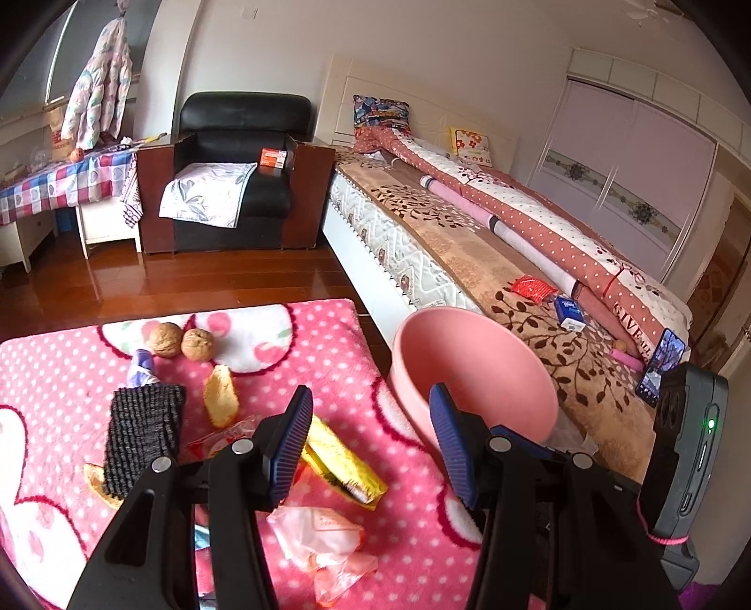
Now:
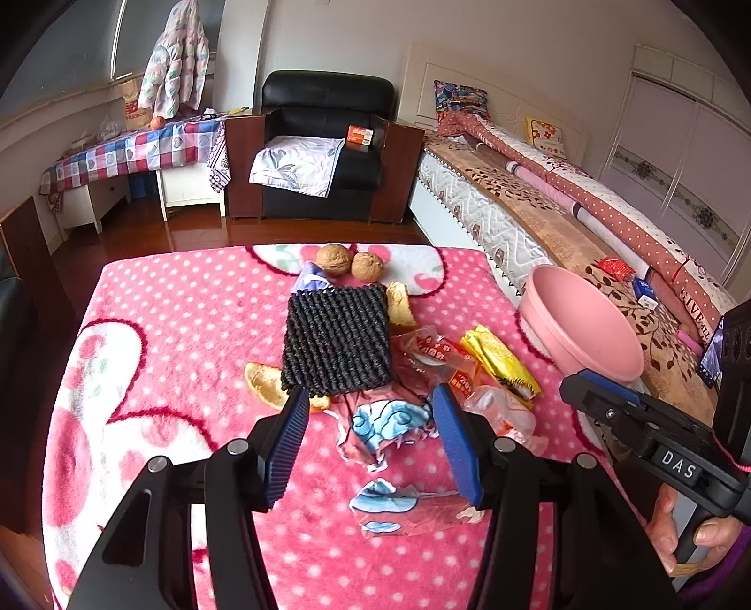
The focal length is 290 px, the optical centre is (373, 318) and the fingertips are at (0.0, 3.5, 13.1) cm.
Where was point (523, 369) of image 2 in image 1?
[358, 468]
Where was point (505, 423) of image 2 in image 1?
[304, 550]
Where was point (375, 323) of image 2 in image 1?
[168, 430]
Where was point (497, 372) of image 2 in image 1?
[327, 472]
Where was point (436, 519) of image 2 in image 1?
out of view
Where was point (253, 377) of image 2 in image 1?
[91, 477]
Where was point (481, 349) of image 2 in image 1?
[307, 445]
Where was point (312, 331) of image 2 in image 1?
[124, 436]
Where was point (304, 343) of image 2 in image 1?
[118, 449]
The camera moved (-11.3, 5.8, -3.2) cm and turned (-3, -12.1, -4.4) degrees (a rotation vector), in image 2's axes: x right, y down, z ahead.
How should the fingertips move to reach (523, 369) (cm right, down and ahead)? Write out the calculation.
In image 1: (358, 468)
Lens distortion: too large to triangulate
Depth by eye ≈ 23.5 cm
Right of the camera ≈ 13.6 cm
Down from the camera ≈ 4.6 cm
Offset = (right, down, depth) - fingertips = (13.6, 4.6, 23.5) - (0.0, 3.5, 13.1) = (13.6, 1.1, 10.4) cm
Between the fingers? no
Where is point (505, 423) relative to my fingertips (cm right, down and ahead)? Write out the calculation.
In image 1: (304, 550)
Lens distortion: too large to triangulate
Depth by eye ≈ 17.8 cm
Right of the camera ≈ 9.2 cm
Down from the camera ≈ 7.3 cm
Offset = (right, down, depth) - fingertips = (9.2, 7.3, 17.8) - (0.0, 3.5, 13.1) = (9.2, 3.8, 4.7) cm
Between the fingers? no
